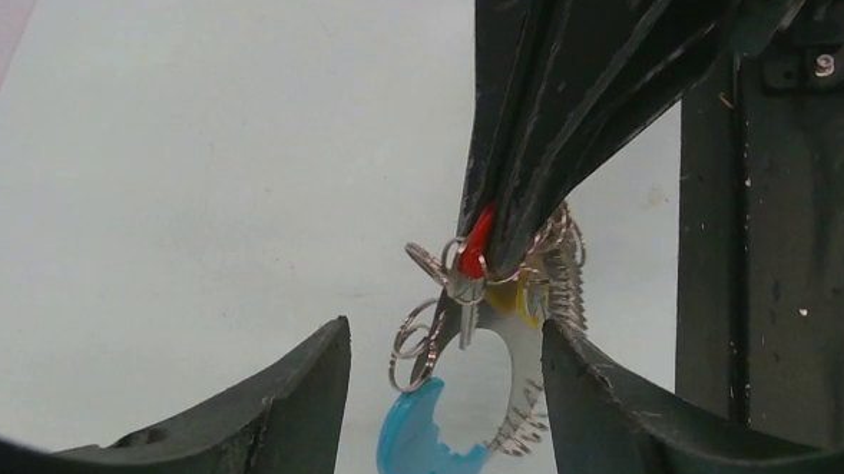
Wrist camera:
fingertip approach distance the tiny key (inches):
0.7
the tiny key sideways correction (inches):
0.4 right
